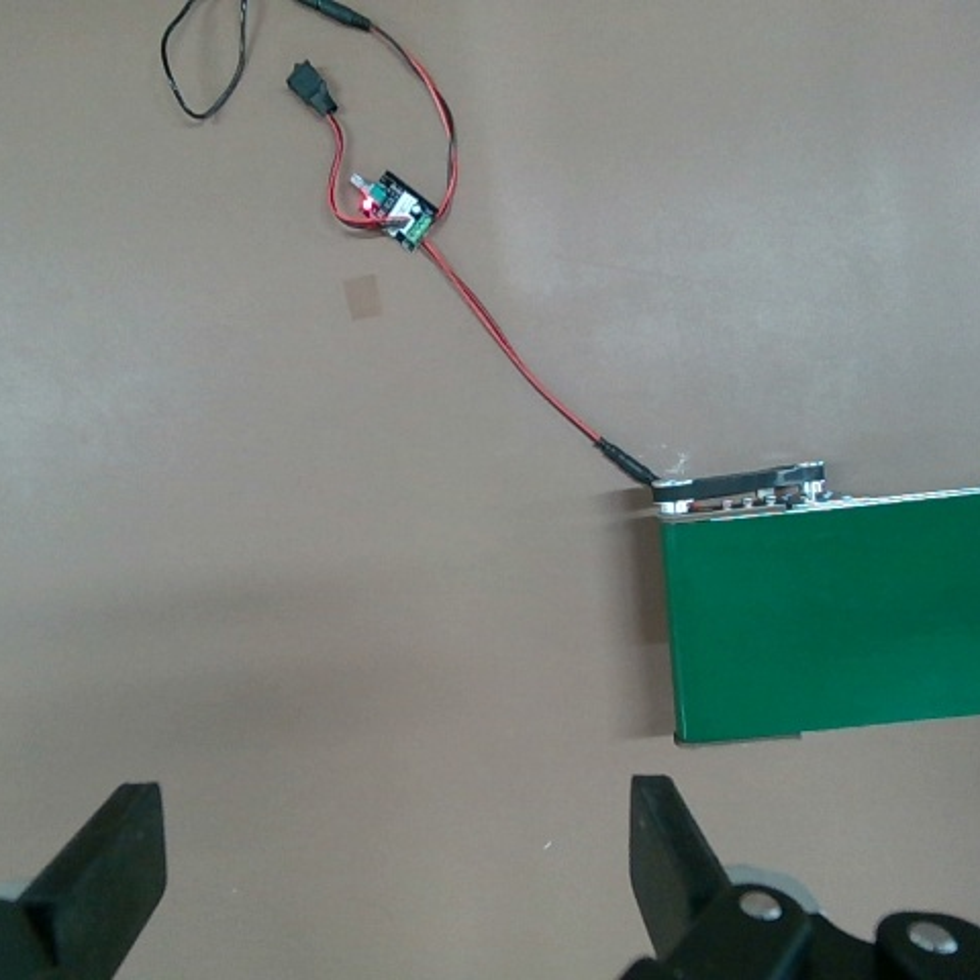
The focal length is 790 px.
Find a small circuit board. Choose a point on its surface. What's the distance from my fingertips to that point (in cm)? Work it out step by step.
Where the fingertips would meet: pixel (401, 798), depth ≈ 16.4 cm
Small circuit board: pixel (388, 199), depth ≈ 55.9 cm
Forward = object depth - fingertip depth = 55.9 - 16.4 = 39.5 cm
Right of the fingertips ≈ -3.4 cm
Down from the fingertips ≈ -27.4 cm
Straight-line distance = √(forward² + right² + down²) = √(39.5² + (-3.4)² + (-27.4)²) = 48.2 cm
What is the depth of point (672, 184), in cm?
55.7
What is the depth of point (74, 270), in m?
0.579
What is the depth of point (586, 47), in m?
0.549
